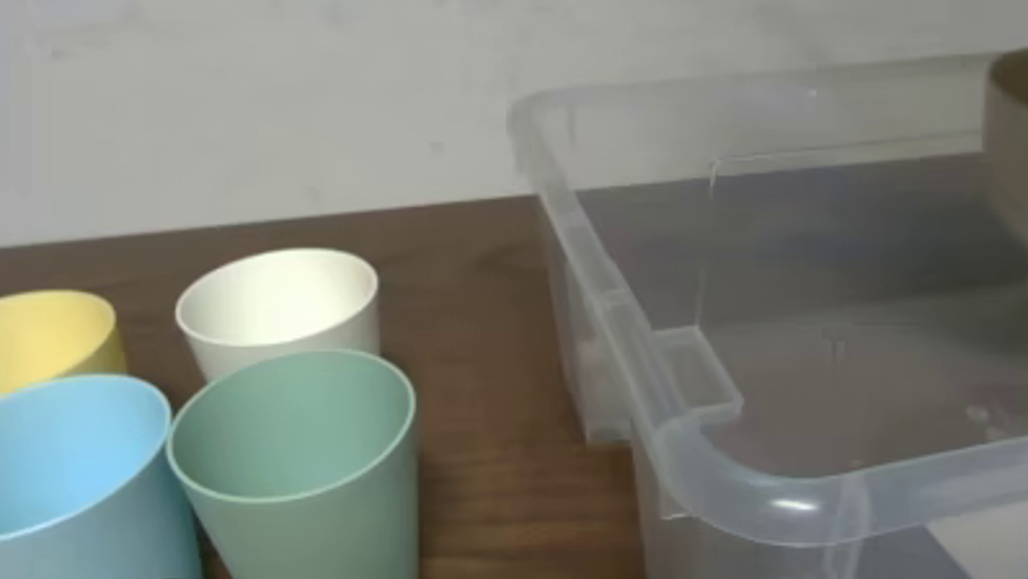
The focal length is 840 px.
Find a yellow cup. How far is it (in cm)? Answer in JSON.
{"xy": [29, 337], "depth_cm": 33.6}
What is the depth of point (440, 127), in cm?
58.2
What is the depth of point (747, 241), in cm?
43.1
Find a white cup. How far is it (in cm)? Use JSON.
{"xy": [275, 306], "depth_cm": 36.4}
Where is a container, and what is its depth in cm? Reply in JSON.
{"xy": [925, 420], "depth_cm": 38.3}
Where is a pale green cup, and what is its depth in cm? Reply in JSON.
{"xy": [293, 438], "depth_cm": 30.9}
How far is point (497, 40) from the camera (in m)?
0.557
